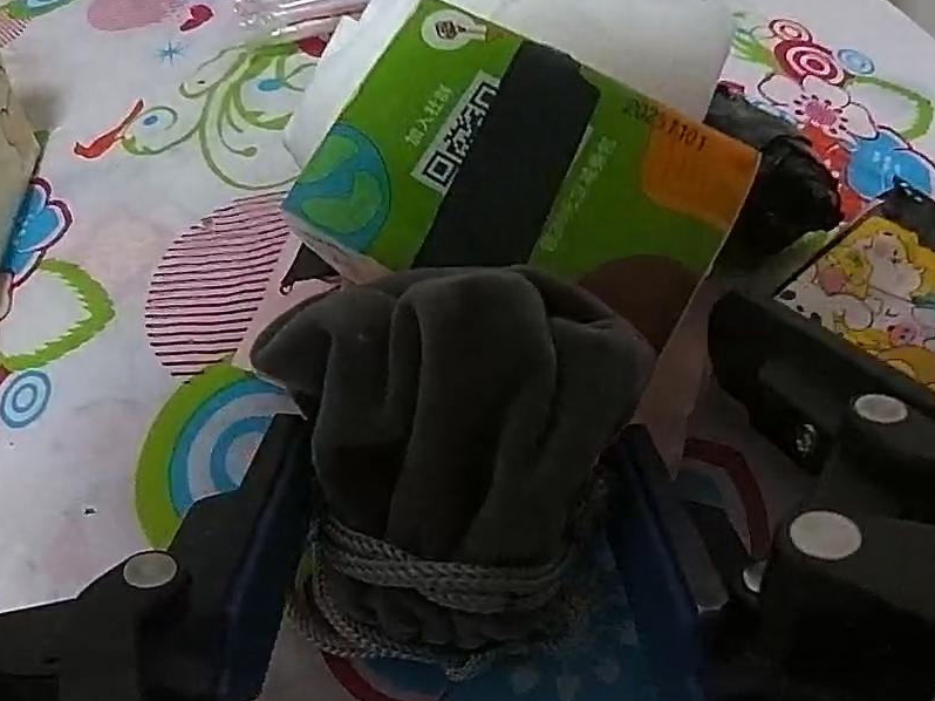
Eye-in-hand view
Q: To reach the dark grey cloth pouch, which vertical direction in the picture must the green tissue pack travel?
A: down
B: up
A: A: down
Q: Would the robot find the dark grey cloth pouch too wide for its fingers, which open to 11 cm?
A: Yes
B: No
A: B: No
